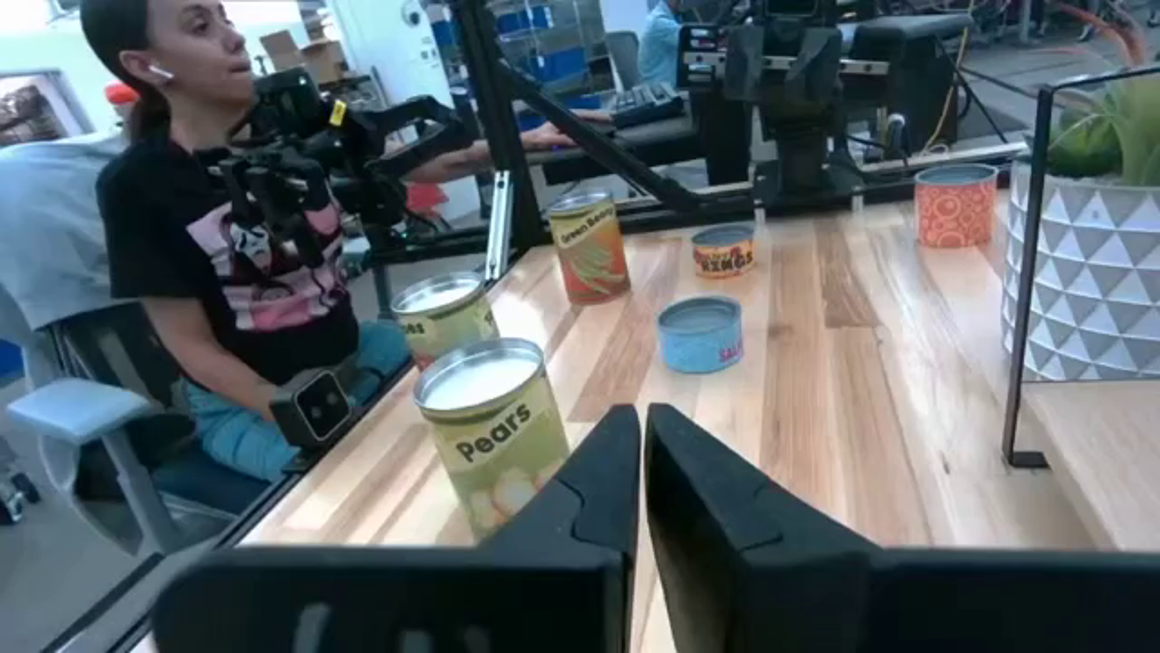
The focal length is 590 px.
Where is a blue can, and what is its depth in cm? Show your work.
Position in the image: (698, 323)
Edges: (661, 337), (740, 332)
Size in pixels = sqrt((740 - 661)**2 + (337 - 332)**2) = 79 px
Physical size ~ 5.7 cm
Distance = focal length * physical size / size in pixels = 590 * 5.7 / 79 = 42.6 cm
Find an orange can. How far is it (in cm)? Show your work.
Position in the image: (582, 216)
Edges: (578, 195), (601, 301)
Size in pixels = sqrt((601 - 578)**2 + (301 - 195)**2) = 108 px
Physical size ~ 10.6 cm
Distance = focal length * physical size / size in pixels = 590 * 10.6 / 108 = 57.9 cm
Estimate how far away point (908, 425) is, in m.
0.331
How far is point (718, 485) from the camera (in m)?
0.073
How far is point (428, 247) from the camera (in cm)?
89.5
